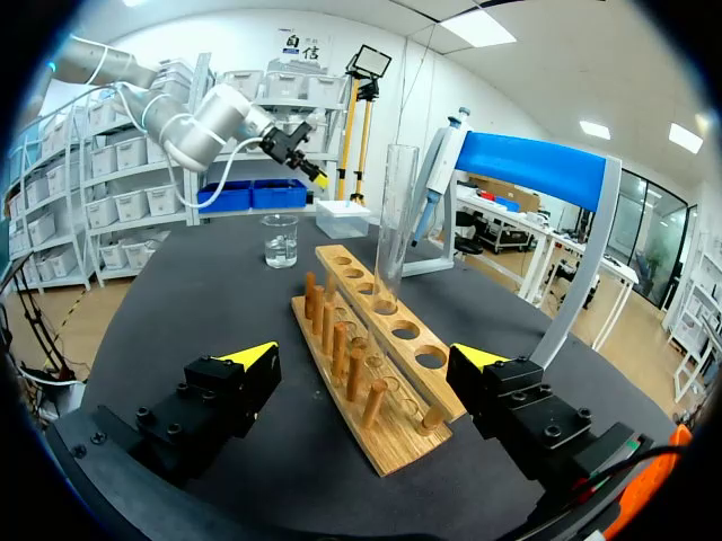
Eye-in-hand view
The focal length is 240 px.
which farther the spot at pixel [253, 91] or the spot at pixel [413, 91]:
The spot at pixel [413, 91]
camera range to the spot at pixel [562, 271]:
88 inches
the spot at pixel [253, 91] / the spot at pixel [562, 271] distance:
145 inches
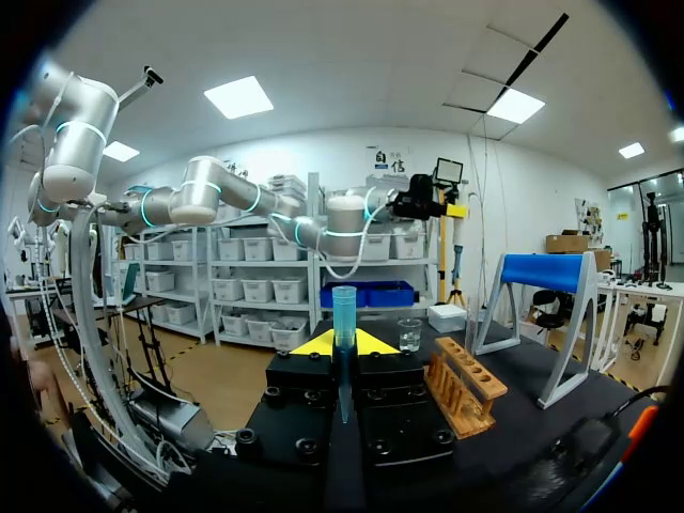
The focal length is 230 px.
camera range to the spot at pixel [262, 248]:
84 inches
the spot at pixel [246, 292] / the spot at pixel [251, 124] distance:
80 inches
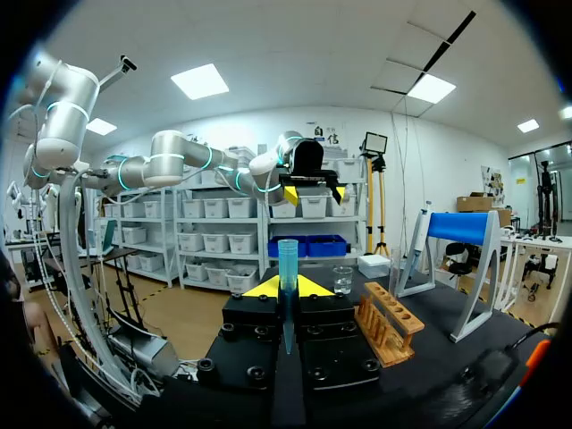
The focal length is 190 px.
camera range to the spot at pixel [308, 223]:
101 inches
the spot at pixel [180, 145] / the spot at pixel [141, 165] distance:
6 inches
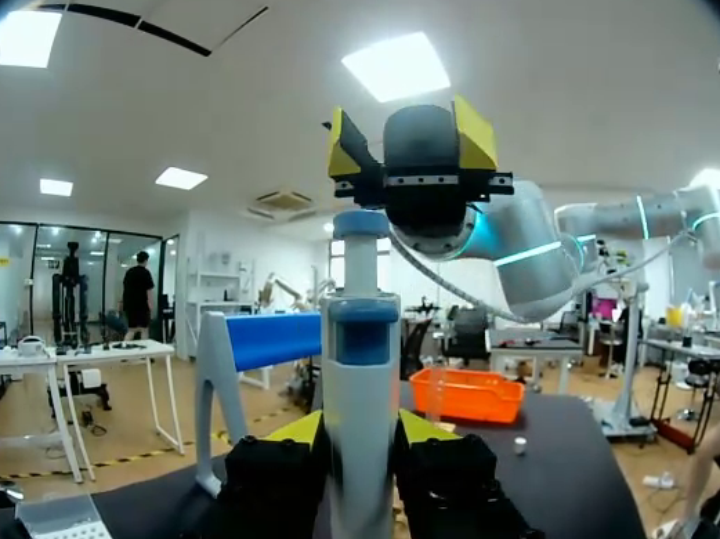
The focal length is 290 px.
camera range to the spot at pixel [213, 326]:
12 inches
the spot at pixel [585, 324] / the spot at pixel [177, 183] distance:
256 inches
